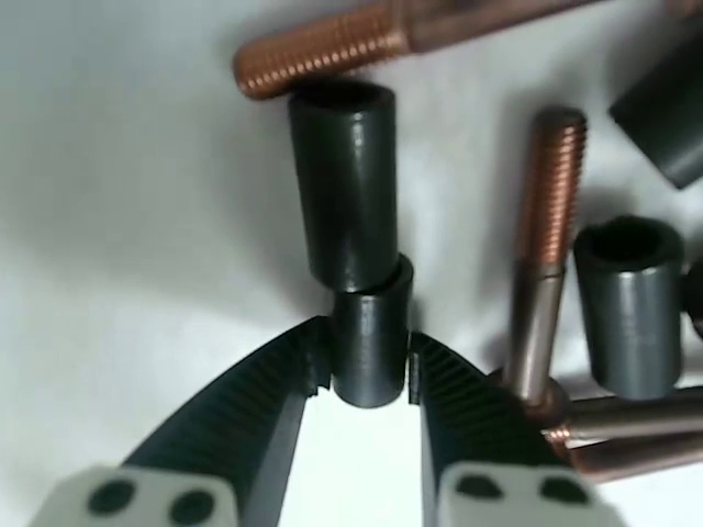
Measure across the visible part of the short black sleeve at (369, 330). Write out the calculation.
True size ≈ 1.8 cm
Endpoints: (332, 328), (408, 334)
Size in pixels = √((408 - 332)² + (334 - 328)²) = 76 px
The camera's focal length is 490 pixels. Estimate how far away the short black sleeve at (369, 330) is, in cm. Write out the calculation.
Distance = focal length × true size / size in pixels = 490 × 1.8 / 76 = 11.6 cm
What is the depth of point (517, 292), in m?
0.12
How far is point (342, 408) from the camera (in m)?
0.16
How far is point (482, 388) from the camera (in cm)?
10.2
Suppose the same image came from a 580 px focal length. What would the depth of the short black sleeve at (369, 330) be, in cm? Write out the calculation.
Distance = focal length × true size / size in pixels = 580 × 1.8 / 76 = 13.7 cm
